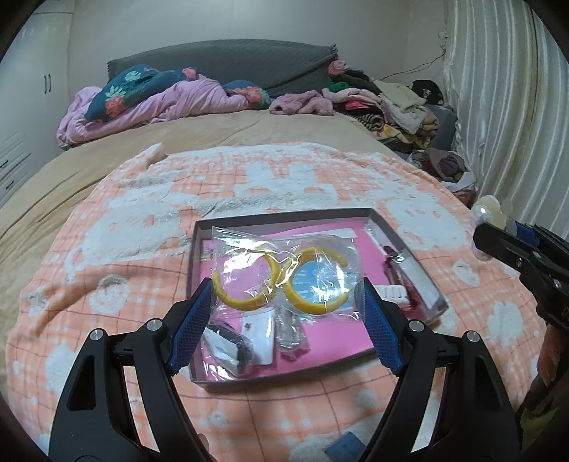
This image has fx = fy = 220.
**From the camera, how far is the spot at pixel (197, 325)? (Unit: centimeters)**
8.4 cm

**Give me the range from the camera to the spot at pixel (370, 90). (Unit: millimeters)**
1418 mm

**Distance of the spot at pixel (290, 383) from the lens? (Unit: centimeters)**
17.5 cm

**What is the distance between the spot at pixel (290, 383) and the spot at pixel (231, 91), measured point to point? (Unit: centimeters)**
148.8 cm

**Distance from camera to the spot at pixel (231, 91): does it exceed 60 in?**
No

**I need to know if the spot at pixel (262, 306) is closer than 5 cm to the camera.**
No

